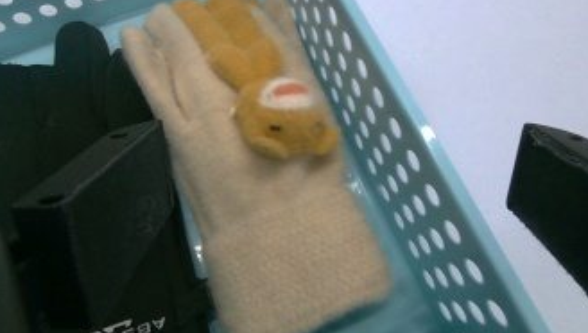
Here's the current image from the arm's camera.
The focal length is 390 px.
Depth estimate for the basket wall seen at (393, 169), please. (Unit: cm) 17.0 cm
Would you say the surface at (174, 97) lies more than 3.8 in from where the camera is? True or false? true
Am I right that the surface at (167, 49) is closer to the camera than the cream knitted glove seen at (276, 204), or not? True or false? false
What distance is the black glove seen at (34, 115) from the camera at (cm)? 18.7 cm
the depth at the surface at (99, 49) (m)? 0.215 m
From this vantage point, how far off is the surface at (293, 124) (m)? 0.160 m
